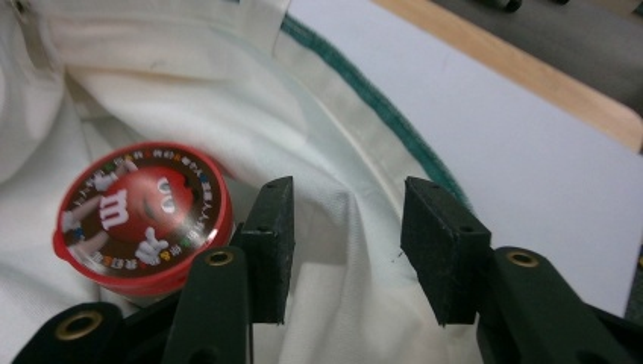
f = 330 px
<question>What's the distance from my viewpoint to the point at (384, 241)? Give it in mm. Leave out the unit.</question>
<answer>179</answer>
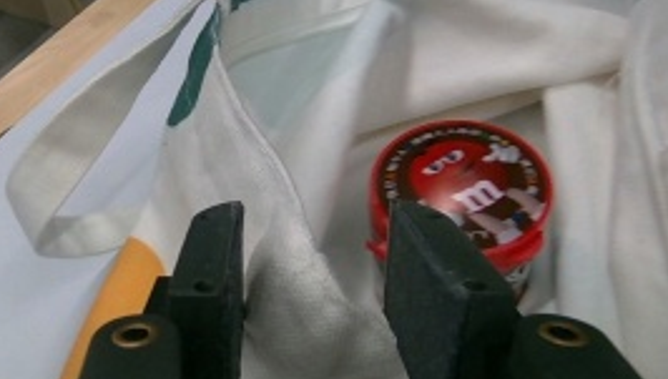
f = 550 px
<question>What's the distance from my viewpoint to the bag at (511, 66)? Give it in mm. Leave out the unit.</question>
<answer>270</answer>
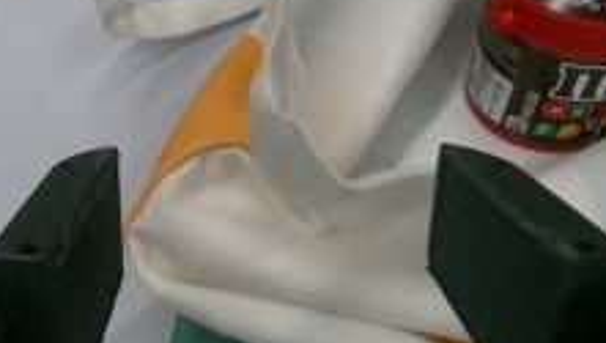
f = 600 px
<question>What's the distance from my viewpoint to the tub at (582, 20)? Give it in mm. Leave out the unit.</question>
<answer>202</answer>
